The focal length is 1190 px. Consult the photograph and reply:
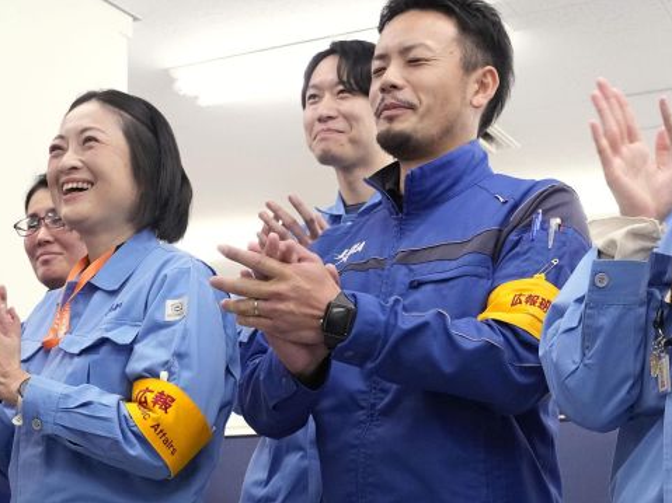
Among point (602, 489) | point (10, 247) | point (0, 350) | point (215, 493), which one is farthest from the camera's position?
point (10, 247)

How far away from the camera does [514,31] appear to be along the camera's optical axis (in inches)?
209

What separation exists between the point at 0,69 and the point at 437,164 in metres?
2.88

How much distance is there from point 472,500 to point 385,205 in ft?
1.83

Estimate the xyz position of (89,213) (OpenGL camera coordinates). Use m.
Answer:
(-0.44, 0.07, -2.14)

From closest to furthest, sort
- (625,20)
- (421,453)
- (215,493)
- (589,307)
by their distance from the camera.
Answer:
(589,307) → (421,453) → (215,493) → (625,20)

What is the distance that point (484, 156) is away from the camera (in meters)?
1.95

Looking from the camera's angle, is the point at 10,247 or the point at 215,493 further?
the point at 10,247

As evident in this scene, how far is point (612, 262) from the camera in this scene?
1386 millimetres

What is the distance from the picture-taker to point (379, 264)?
1885mm

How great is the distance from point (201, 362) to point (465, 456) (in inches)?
18.9

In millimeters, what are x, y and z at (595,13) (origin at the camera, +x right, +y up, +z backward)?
(1108, 1014, -5096)

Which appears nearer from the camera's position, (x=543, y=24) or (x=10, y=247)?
(x=10, y=247)

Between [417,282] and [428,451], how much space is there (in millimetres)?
276

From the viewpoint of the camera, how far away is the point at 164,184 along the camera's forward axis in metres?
2.22

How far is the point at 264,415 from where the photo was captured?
1.84m

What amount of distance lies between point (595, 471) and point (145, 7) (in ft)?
10.5

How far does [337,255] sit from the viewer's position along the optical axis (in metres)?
2.00

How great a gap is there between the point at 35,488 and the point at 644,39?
418cm

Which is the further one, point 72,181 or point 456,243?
point 72,181

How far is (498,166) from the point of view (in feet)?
25.1

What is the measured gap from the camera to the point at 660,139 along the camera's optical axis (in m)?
1.54

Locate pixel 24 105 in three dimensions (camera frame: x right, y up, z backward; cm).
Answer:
(-113, 53, -445)
